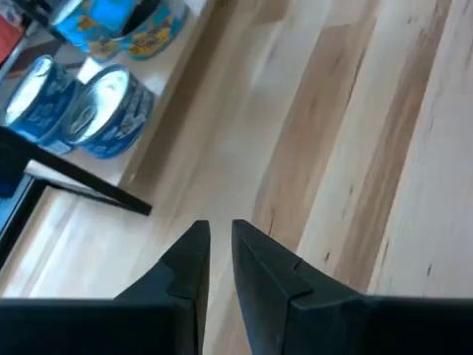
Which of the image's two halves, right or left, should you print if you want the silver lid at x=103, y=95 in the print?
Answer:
left
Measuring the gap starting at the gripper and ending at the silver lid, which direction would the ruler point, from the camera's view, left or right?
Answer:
left
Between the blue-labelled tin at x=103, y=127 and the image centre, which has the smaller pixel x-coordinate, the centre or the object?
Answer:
the object
